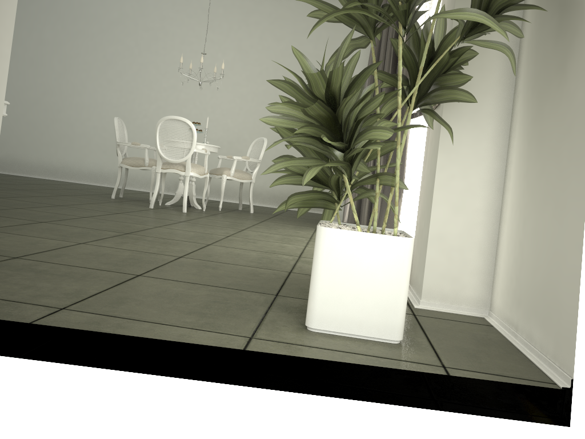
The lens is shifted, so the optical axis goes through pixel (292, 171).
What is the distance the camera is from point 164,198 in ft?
25.2

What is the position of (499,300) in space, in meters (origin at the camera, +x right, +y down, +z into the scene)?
(0.87, 0.55, 2.13)

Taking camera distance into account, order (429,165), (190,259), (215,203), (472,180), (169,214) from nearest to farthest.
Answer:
(472,180) → (429,165) → (190,259) → (169,214) → (215,203)

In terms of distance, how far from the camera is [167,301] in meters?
1.85

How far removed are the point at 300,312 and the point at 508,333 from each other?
2.67ft

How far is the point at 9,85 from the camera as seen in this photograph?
9.33 m

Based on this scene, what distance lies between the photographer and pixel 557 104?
1.77 meters

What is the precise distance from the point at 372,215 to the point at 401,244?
22 centimetres

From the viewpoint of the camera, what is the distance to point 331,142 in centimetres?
150

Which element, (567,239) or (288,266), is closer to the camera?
(567,239)

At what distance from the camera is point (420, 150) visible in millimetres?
4562

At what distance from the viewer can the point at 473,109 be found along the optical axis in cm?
227

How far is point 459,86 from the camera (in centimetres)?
202

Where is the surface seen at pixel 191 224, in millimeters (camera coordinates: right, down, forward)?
(-904, 474, 4499)

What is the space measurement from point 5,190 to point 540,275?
5824mm

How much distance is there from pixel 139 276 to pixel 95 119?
766 cm

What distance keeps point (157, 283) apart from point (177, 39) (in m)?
7.64

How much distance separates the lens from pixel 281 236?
14.6 feet

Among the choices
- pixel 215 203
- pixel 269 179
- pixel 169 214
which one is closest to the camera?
pixel 169 214

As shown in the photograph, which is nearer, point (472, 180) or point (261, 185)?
point (472, 180)

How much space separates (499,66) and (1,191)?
5.30m

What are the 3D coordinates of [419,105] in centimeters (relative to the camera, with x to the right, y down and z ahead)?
(50, -26, 200)
